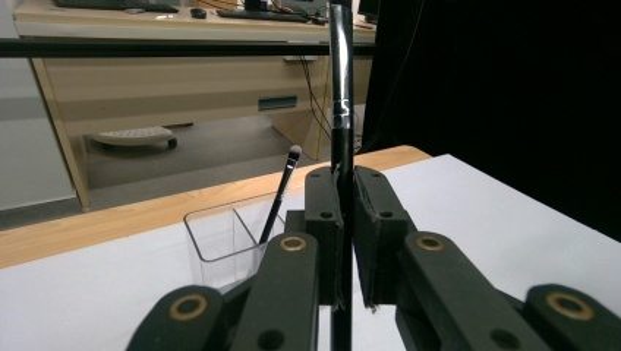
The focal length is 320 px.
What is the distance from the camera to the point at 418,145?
169.3 cm

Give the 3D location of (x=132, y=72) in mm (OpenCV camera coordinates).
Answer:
(-677, -393, 1198)

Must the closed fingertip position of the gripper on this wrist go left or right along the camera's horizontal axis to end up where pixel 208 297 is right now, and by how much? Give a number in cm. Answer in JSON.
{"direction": "left", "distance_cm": 2.9}

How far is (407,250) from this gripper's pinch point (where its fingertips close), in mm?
45

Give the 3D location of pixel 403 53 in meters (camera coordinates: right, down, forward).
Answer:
(0.414, -0.550, 1.421)

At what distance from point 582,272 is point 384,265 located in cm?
46.0

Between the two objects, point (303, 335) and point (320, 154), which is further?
point (320, 154)

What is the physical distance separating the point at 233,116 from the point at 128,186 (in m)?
0.60

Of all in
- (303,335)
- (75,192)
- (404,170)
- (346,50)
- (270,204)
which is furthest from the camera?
(75,192)

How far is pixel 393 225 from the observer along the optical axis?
0.08 metres

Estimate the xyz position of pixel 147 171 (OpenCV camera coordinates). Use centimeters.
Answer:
(-83.9, -2.0, 162.1)

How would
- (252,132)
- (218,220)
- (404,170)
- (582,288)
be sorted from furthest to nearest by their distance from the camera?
(252,132), (404,170), (582,288), (218,220)

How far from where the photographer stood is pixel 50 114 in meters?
1.11

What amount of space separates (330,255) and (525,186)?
1.42 meters

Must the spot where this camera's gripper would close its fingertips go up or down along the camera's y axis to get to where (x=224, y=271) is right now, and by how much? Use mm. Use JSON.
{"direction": "down", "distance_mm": 63}

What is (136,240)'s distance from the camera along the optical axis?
0.37 metres

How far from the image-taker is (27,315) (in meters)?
0.28

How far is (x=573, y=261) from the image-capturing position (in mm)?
412

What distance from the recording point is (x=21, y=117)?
1.06 meters

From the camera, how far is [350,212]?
102 mm

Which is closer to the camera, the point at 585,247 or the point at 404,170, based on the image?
the point at 585,247

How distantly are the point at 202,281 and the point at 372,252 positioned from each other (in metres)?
0.19

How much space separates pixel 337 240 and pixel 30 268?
15.22 inches

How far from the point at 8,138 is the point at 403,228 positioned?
144.4 cm

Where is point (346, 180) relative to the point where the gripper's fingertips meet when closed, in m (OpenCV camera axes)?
(0.002, -0.006, -0.010)

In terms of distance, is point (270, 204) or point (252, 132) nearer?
point (270, 204)

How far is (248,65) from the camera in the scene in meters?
1.42
